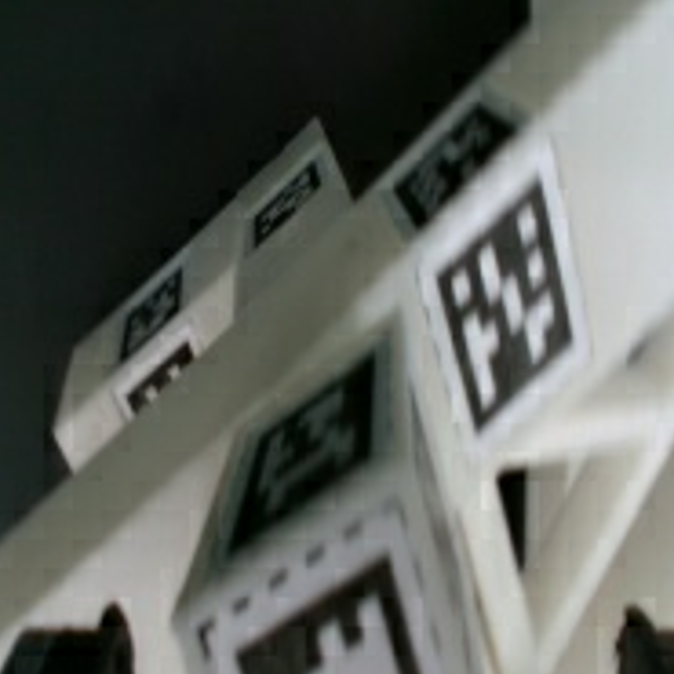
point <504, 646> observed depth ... 129 millimetres.
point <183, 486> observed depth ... 102 millimetres.
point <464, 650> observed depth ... 76 millimetres.
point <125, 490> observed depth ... 109 millimetres.
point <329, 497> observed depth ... 66 millimetres.
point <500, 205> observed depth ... 99 millimetres.
